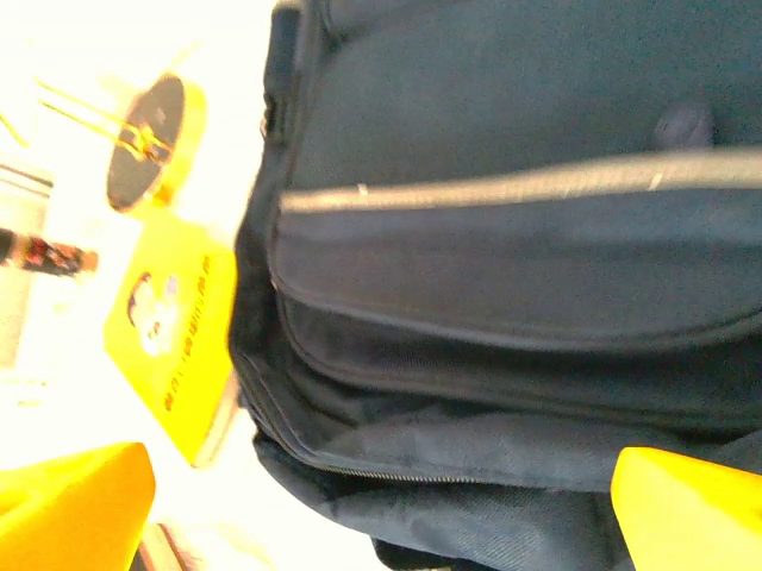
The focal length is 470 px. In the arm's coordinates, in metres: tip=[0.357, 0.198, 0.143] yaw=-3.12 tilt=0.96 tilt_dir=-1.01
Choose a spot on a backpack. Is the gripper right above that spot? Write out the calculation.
Backpack: pixel (498, 246)
Going straight down, the gripper lands at: (501, 466)
Error right in the picture ≈ 0.005 m
Error up in the picture ≈ 0.070 m
Picture right, in the arm's axes = (cos(yaw), sin(yaw)) = (cos(-3.12), sin(-3.12)) = (-1.000, -0.022)
Picture up, in the arm's axes = (-sin(yaw), cos(yaw)) = (0.022, -1.000)
Move = error right * picture right + error up * picture up = 0.005 * (-1.000, -0.022) + 0.070 * (0.022, -1.000) = (-0.003, -0.070) m
Goal = tip + move = (0.357, 0.198) + (-0.003, -0.070) = (0.354, 0.128) m
Distance to move = sqrt((-0.003)^2 + (-0.070)^2) = 0.070 m
Lined up (within 0.02 m)? 0.070 >= 0.02, so no
